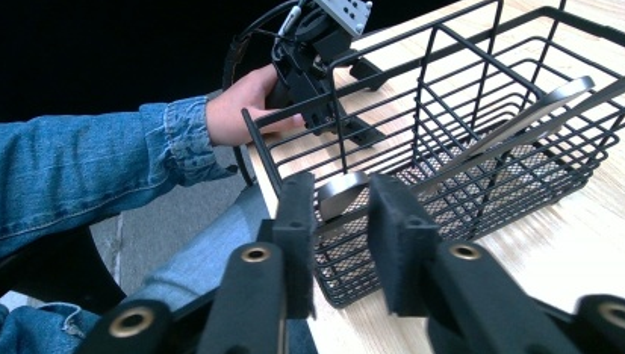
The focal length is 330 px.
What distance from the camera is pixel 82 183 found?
331 mm

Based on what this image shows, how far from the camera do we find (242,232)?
14.81 inches

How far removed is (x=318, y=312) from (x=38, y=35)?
1.354 m

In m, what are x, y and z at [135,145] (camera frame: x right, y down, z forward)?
(-0.182, -0.032, 0.338)

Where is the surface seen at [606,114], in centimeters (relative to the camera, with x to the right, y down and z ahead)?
(26.9, -5.8, 29.8)

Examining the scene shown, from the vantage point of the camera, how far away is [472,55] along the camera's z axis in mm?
392

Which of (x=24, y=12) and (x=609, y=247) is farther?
(x=24, y=12)

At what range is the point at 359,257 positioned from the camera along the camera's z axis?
10.10 inches

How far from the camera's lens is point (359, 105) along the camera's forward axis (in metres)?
0.379

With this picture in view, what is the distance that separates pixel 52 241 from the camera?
1.108ft

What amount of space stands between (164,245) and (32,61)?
771 millimetres

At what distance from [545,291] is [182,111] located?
348mm

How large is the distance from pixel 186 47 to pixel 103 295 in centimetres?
106.7

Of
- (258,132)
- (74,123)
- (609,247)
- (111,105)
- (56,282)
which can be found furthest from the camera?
(111,105)

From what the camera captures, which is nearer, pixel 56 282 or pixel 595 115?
pixel 595 115

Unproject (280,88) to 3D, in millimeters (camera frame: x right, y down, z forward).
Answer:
(-33, -92, 343)

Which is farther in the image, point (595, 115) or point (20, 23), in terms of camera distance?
point (20, 23)

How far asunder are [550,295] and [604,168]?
127 millimetres

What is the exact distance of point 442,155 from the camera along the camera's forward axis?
0.992 feet

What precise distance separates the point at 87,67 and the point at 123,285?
0.804m

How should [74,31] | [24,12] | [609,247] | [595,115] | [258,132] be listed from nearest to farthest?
[258,132] → [609,247] → [595,115] → [24,12] → [74,31]

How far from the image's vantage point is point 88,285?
0.408 meters

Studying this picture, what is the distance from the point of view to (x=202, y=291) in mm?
334
